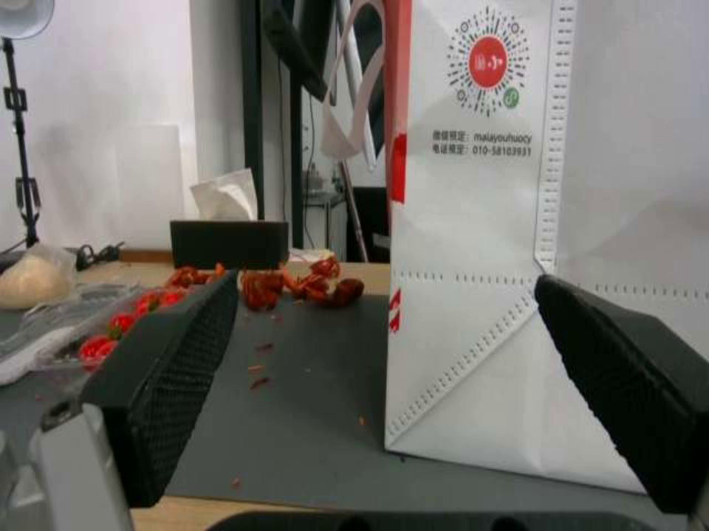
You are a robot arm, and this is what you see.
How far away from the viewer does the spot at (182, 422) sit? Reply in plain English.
The depth is 85 mm.
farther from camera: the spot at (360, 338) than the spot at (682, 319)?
Yes.
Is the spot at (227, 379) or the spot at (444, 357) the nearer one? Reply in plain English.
That's the spot at (444, 357).
